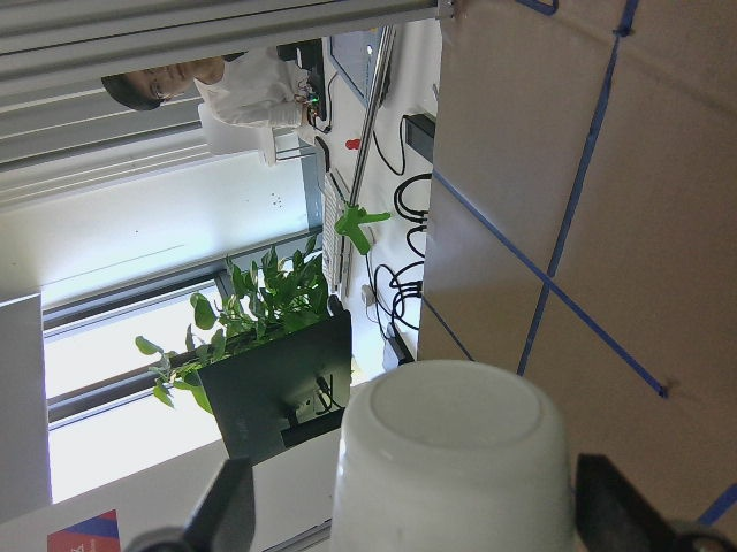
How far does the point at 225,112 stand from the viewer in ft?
5.015

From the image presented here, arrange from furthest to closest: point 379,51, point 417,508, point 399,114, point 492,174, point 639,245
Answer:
point 399,114 > point 379,51 > point 492,174 > point 639,245 > point 417,508

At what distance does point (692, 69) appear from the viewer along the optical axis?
13.82 inches

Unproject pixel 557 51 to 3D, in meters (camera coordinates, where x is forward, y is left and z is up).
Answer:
(0.453, -0.158, 0.191)

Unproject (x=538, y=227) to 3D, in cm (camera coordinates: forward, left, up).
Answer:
(55.1, -17.2, 5.0)

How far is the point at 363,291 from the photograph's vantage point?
136.6cm

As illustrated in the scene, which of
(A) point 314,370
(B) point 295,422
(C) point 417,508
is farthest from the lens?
(B) point 295,422

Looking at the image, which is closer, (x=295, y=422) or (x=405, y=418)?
(x=405, y=418)

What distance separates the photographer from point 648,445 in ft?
1.644

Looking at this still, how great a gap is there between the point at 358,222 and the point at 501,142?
20.48 inches

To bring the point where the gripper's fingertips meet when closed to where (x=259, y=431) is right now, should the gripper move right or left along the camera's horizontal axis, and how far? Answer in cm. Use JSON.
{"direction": "left", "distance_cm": 26.2}

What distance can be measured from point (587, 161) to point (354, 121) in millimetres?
700

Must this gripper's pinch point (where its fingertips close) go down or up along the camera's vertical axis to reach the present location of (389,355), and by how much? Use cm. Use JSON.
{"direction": "down", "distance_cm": 13.6}

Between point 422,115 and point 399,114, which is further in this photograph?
point 399,114

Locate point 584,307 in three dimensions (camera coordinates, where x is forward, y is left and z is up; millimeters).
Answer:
(523, -209, -31)

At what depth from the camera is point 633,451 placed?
522 millimetres

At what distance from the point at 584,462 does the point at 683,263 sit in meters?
0.326

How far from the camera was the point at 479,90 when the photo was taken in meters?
0.568

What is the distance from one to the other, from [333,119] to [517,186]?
0.741 metres

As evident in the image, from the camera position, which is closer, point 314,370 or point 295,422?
point 314,370

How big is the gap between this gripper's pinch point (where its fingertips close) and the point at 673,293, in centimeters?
34.9

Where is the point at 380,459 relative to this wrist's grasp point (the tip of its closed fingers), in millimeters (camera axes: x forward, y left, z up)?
(-36, 10, 15)

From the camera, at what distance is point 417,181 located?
2.893 feet

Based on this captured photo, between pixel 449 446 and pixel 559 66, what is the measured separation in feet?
1.394

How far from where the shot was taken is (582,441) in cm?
59.8

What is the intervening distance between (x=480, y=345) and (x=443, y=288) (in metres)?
0.104

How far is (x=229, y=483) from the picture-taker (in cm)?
12.9
